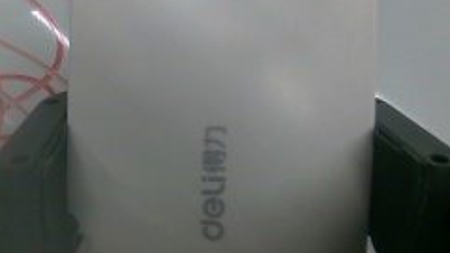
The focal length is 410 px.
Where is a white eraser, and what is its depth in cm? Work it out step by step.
Pixel: (224, 14)
Edge pixels: (70, 91), (374, 91)
Size in pixels = 374 − 70 = 304 px
Actual size ≈ 5.9 cm
Depth = focal length × actual size ÷ size in pixels = 410 × 5.9 ÷ 304 = 8.0 cm
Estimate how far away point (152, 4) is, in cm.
7.7
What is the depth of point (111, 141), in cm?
8.0
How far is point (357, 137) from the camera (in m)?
0.08
